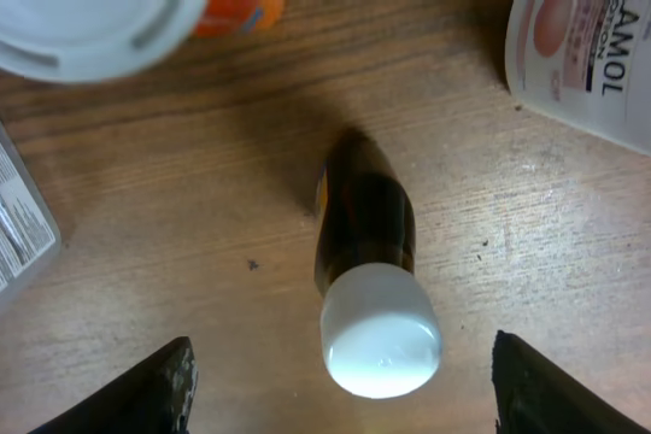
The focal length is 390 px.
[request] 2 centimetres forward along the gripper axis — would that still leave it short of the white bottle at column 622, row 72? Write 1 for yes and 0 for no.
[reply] 1
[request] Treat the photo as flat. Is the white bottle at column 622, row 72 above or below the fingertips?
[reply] In the photo, the white bottle at column 622, row 72 is above the fingertips.
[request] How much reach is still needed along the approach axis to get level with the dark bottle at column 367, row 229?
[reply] It's 32 millimetres.
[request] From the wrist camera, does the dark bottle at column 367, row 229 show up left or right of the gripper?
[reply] Going by the photo, right.
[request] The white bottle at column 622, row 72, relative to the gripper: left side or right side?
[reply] Right!
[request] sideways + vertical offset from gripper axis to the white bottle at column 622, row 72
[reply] It's 76 millimetres right and 63 millimetres up.
